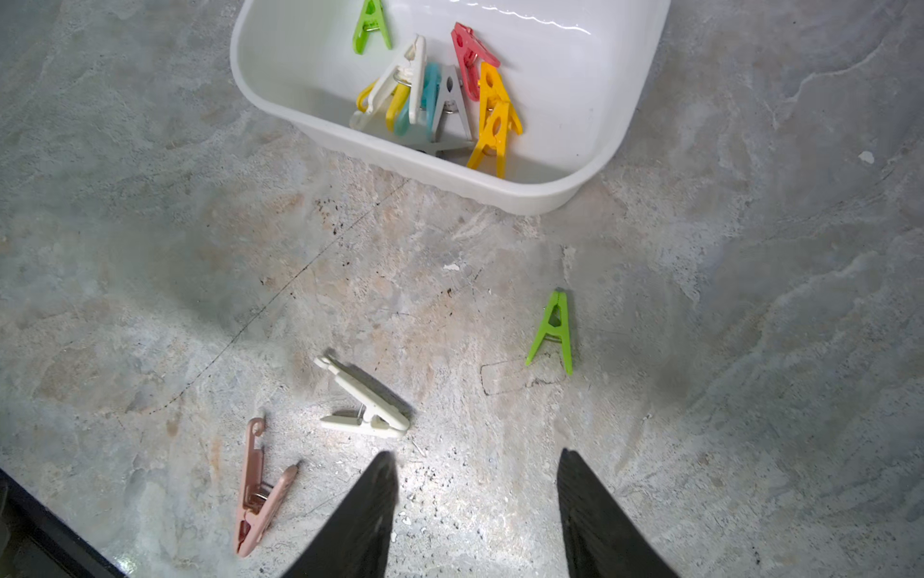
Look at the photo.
Operator: Which way is the white clothespin at <383, 422> from the gripper, left or right?
Robot: Left
Operator: how much do we shift the wrist sideways to center the fingers on the shallow white plastic storage box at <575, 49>
Measure in mm.
Robot: 75 millimetres right
Operator: gripper has to go right for the green clothespin at <553, 328>?
Robot: Yep
Operator: How much does the wrist need to advance for the fingertips to be even with the shallow white plastic storage box? Measure in mm.
Robot: ~226 millimetres
Operator: Let me know the depth of the white clothespin at <383, 422>. Measure in mm.
Robot: ~215 millimetres
